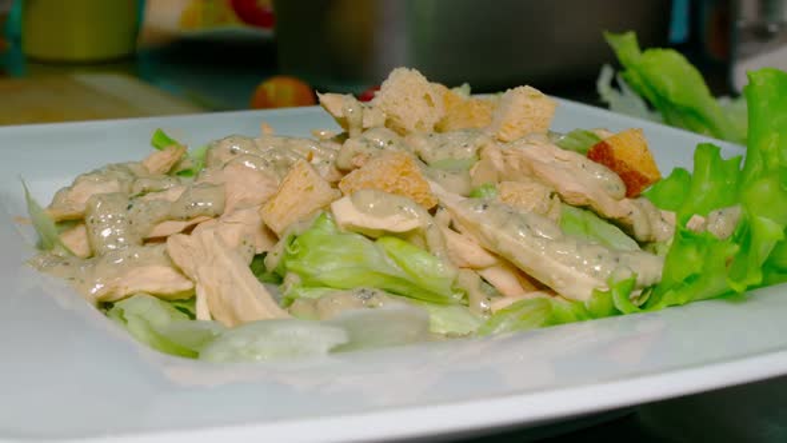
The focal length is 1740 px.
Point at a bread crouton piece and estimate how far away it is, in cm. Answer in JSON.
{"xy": [391, 178], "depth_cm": 49.8}
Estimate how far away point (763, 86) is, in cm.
57.4
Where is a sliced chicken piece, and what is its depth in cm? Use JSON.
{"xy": [548, 248], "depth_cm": 48.6}
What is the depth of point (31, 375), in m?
0.401
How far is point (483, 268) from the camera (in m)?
0.501
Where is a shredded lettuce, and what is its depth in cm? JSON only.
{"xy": [367, 263], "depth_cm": 48.7}
